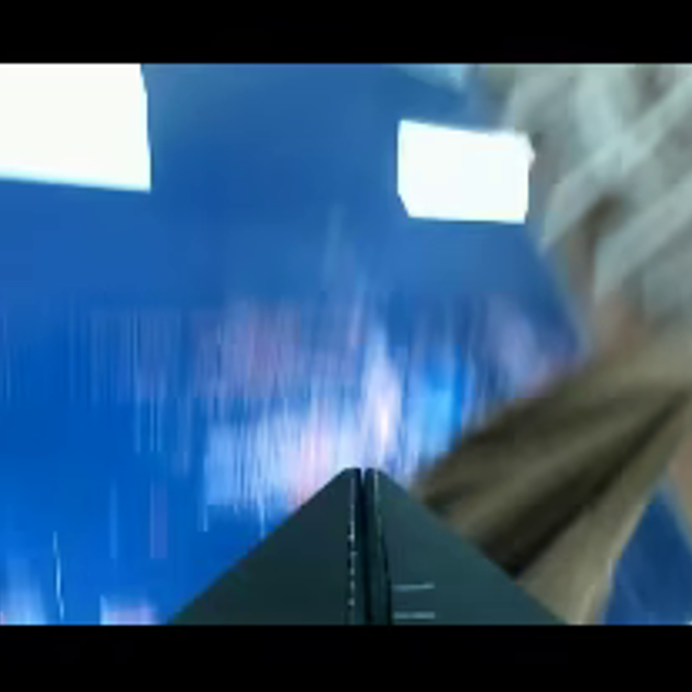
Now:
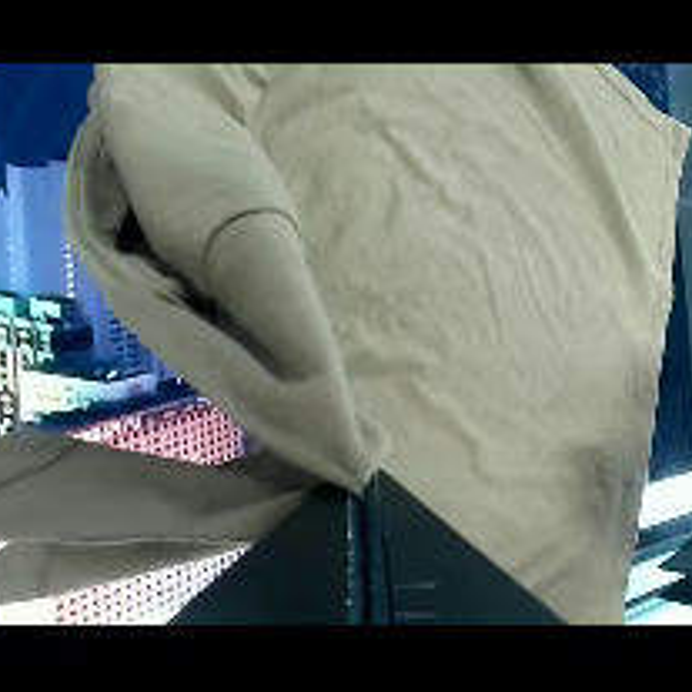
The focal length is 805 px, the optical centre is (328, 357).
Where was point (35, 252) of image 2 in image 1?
out of view
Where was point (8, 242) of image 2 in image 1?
out of view
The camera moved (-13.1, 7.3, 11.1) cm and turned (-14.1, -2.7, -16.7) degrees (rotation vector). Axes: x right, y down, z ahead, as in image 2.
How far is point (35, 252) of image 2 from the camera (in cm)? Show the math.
Same point in image 1: out of view, so can't triangulate
Depth ≈ 33.7 cm
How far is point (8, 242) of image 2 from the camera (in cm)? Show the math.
Same point in image 1: out of view, so can't triangulate
Depth ≈ 33.1 cm
